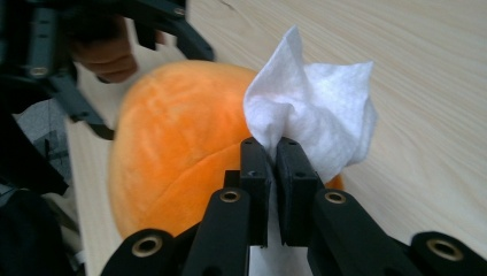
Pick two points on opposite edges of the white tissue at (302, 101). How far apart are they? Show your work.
Real size: about 5.5 cm
Edge pixels: (255, 79), (371, 134)
Size in pixels = sqrt((371 - 255)^2 + (134 - 79)^2) = 128 px
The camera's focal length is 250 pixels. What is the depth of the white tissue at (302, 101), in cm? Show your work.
Distance from the camera = focal length * real size / size in pixels = 250 * 5.5 / 128 = 10.7 cm
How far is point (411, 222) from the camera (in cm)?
15.8
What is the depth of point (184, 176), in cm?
9.5
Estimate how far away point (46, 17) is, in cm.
14.9
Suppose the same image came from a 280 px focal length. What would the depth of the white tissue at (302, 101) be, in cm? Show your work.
Distance from the camera = focal length * real size / size in pixels = 280 * 5.5 / 128 = 12.0 cm
